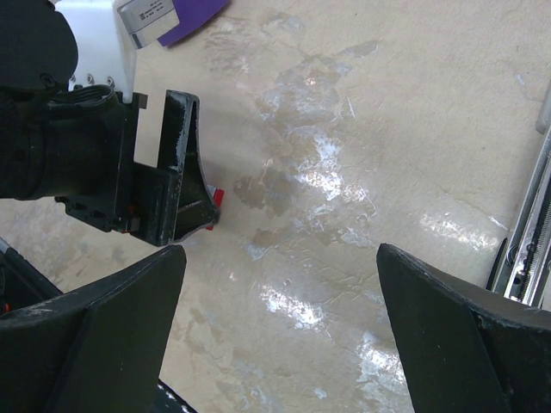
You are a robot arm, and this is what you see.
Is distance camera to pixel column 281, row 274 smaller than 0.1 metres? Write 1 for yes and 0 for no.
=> 0
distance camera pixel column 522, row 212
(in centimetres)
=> Around 20.4 centimetres.
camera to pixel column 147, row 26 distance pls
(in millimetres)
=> Around 202 millimetres.
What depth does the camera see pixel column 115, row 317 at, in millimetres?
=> Around 90 millimetres.
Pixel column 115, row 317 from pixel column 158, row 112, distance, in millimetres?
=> Around 320 millimetres.
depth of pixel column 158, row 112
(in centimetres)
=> Around 36.6 centimetres.
